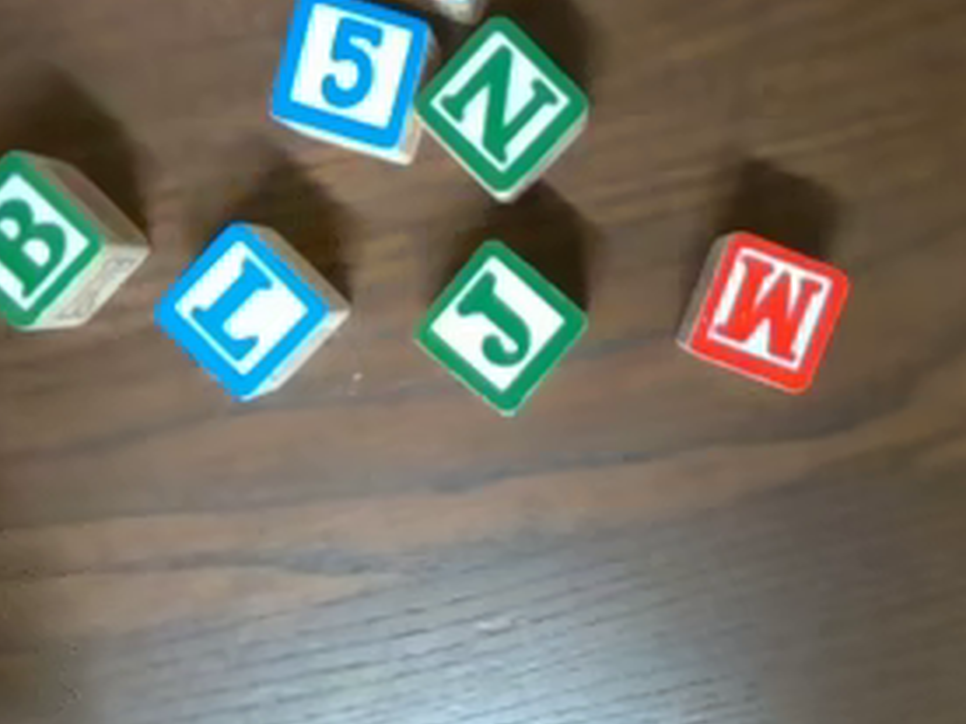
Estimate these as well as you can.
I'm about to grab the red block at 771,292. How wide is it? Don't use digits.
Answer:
three centimetres
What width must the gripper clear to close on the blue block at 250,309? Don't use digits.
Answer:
three centimetres
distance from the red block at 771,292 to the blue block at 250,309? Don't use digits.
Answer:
twelve centimetres
